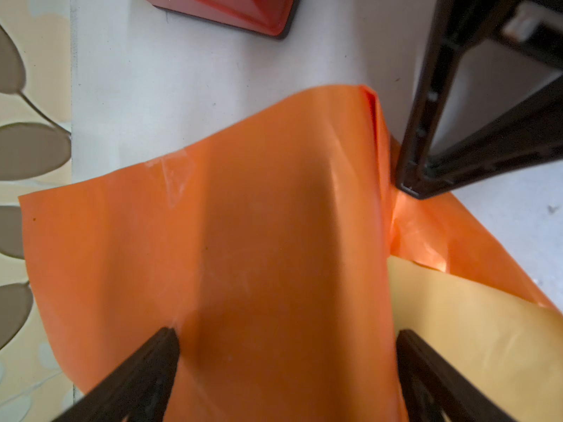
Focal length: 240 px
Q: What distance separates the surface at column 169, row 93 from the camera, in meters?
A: 0.224
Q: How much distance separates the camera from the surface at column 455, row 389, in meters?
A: 0.062
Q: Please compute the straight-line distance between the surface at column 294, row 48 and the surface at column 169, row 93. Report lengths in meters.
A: 0.136
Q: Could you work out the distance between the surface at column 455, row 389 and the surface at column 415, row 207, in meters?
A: 0.073
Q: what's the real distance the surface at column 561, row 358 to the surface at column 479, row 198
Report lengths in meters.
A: 0.067
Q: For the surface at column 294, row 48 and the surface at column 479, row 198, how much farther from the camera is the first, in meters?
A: 0.046
